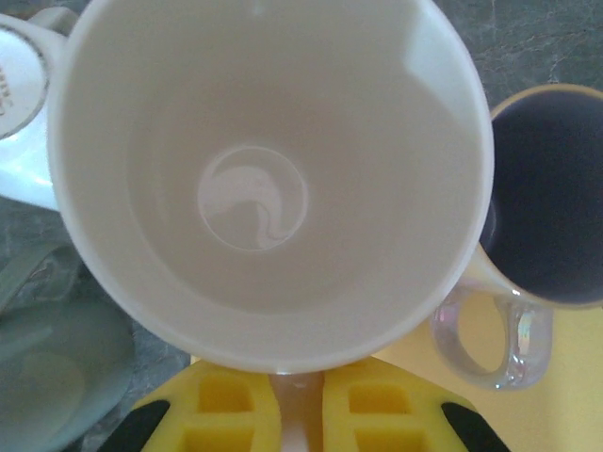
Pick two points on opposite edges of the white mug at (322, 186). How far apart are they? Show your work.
True span ≈ 7.7 cm
Opposite edges: (54, 186), (490, 186)
Apparent span = 490 - 54 = 436 px
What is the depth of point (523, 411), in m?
0.245
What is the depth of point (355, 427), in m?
0.057
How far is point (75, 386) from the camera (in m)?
0.179
